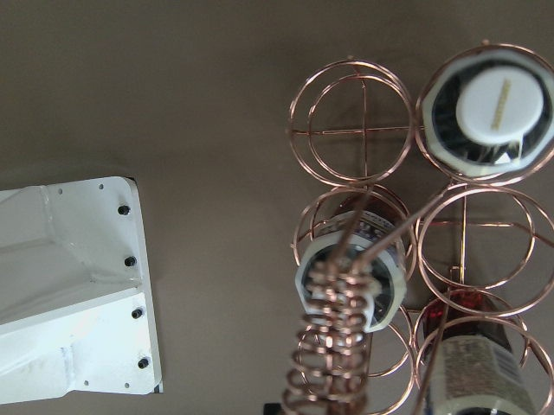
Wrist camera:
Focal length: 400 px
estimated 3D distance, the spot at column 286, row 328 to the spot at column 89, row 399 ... 0.30 m
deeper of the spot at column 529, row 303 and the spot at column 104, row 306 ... the spot at column 104, row 306
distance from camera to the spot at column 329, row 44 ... 0.40 m
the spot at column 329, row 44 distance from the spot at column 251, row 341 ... 0.33 m
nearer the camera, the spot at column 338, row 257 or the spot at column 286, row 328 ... the spot at column 338, row 257
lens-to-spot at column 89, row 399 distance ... 0.53 m
